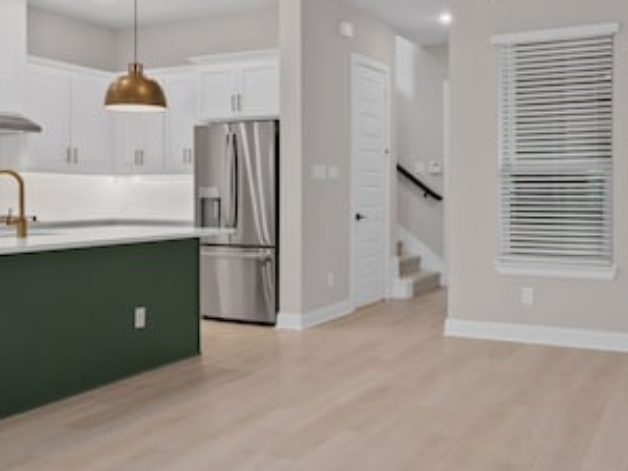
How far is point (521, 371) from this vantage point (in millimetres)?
4339

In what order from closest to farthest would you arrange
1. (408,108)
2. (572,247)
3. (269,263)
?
(572,247) → (269,263) → (408,108)

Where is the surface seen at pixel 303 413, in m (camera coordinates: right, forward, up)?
(-0.04, 3.70, -0.94)

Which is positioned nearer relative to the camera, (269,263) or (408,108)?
(269,263)

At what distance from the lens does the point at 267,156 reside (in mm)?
6006

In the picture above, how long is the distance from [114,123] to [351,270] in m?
2.95

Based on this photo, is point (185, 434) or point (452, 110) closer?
point (185, 434)

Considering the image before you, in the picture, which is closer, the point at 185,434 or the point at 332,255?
the point at 185,434

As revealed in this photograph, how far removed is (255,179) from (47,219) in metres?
2.35

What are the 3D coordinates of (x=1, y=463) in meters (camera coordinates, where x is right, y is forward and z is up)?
(-1.34, 3.19, -0.98)

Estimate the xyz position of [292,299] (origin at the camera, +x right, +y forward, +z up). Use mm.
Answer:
(-157, 5895, -538)

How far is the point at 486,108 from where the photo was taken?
5.18 metres

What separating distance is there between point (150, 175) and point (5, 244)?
12.6 feet

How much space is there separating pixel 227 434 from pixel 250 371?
1146 millimetres

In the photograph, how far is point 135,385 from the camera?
4321mm

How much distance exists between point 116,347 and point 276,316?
1.81 meters

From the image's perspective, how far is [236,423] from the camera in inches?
141

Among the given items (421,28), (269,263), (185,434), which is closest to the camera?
(185,434)

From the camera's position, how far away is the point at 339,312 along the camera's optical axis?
6.37 metres

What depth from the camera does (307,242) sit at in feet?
19.4

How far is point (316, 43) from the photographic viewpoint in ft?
19.4

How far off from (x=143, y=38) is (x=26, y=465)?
5.48 metres

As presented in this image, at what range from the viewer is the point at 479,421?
11.4 feet
